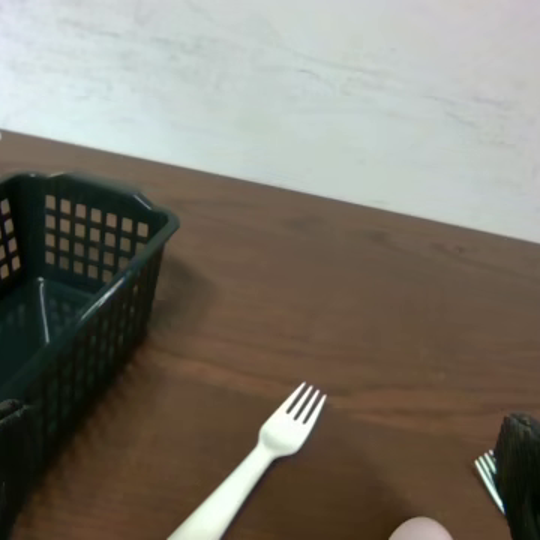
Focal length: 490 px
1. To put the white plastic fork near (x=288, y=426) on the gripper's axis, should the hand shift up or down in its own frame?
Go down.
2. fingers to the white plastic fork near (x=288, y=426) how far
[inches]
The gap is 8.5 in.
